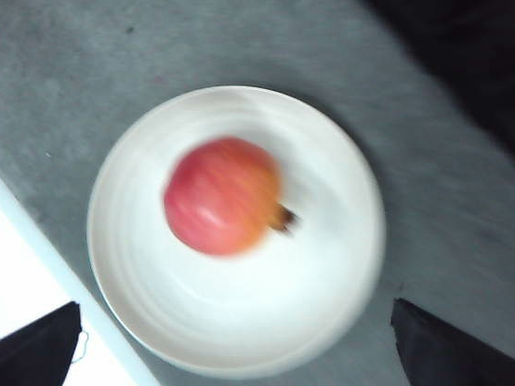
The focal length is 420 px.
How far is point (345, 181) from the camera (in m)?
0.28
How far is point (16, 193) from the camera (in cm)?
33.0
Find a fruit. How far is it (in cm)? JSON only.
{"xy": [223, 192], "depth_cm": 24.0}
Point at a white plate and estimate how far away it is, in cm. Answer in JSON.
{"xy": [252, 314], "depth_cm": 30.5}
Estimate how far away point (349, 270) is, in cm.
28.6
